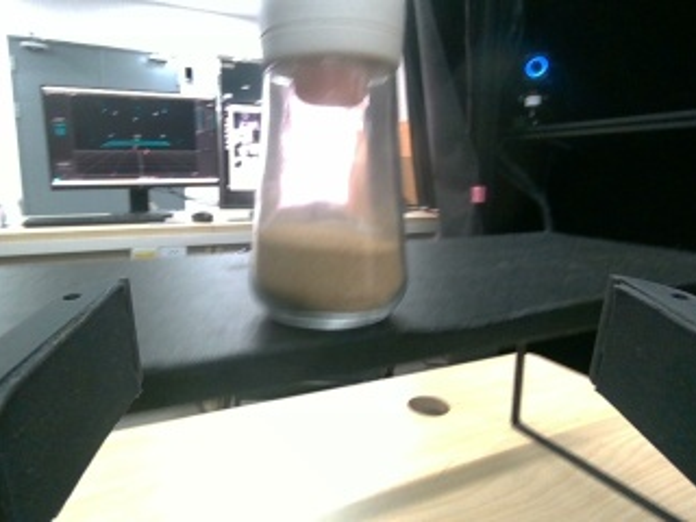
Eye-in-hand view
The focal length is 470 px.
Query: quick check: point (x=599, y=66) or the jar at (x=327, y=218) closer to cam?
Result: the jar at (x=327, y=218)
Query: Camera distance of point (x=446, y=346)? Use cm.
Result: 19.4 cm
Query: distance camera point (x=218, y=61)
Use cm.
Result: 336.7 cm
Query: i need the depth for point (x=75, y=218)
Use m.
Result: 1.531 m
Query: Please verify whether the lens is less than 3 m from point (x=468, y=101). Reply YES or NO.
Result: YES
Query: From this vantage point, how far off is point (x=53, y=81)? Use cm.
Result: 291.9 cm
